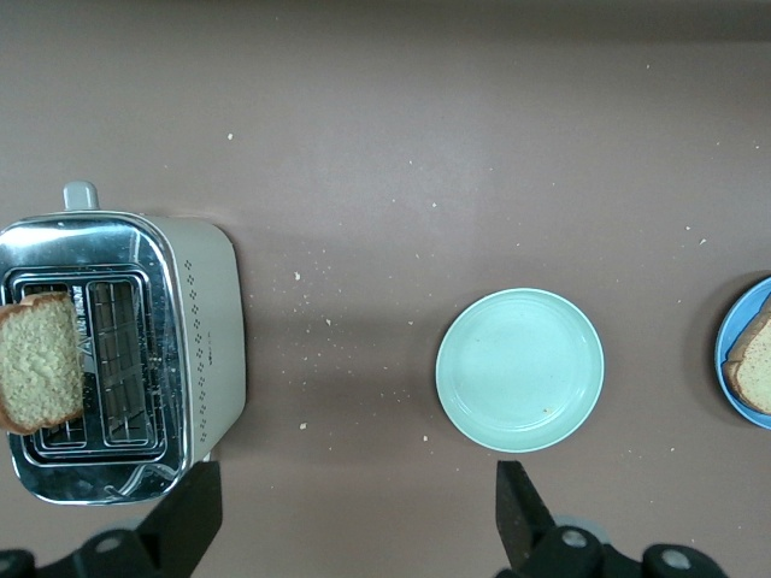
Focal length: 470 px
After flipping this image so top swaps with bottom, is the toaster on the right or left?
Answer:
Left.
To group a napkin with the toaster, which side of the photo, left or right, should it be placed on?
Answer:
Left.
